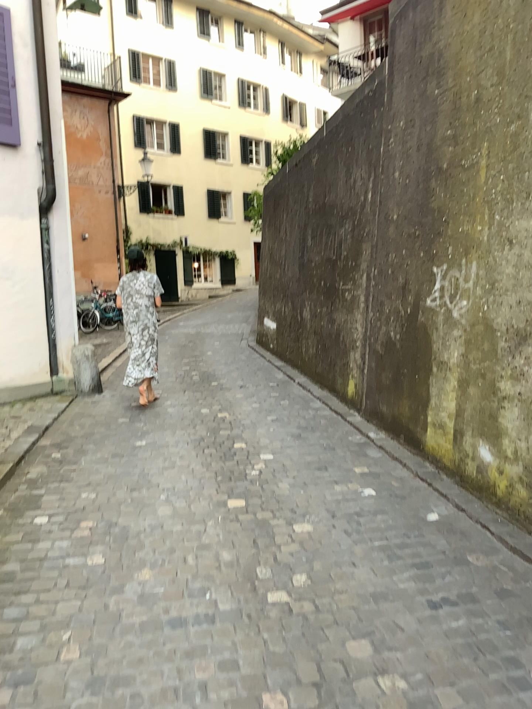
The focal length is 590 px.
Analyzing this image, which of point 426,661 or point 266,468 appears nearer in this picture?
point 426,661

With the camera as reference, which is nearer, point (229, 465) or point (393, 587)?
point (393, 587)

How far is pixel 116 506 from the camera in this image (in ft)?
11.6

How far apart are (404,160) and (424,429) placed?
2.16m

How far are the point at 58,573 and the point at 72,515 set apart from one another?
2.10 feet

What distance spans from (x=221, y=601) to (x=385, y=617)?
27.5 inches

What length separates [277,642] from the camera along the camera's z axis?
2301 mm

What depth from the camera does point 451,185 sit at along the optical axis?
13.2 feet

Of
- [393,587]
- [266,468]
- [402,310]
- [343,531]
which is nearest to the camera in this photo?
[393,587]

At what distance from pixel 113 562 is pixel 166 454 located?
1.63m

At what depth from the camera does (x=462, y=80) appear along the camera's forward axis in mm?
3957

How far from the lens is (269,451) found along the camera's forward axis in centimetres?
462

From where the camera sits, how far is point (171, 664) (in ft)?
7.17

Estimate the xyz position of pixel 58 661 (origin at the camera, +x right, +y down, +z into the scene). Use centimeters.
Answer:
(-78, 115, 220)

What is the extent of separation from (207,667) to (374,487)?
1942mm

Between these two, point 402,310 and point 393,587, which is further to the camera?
point 402,310

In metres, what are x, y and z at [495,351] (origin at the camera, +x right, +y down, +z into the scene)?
(1.33, 0.00, 3.43)

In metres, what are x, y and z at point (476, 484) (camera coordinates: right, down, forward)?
(1.28, 0.81, 3.63)

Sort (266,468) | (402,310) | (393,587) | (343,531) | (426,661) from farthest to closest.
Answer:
(402,310), (266,468), (343,531), (393,587), (426,661)

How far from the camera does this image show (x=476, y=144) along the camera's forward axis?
372 cm

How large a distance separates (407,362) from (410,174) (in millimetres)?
1487

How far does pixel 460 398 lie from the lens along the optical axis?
3.81 m

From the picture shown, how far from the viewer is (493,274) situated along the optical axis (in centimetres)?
349
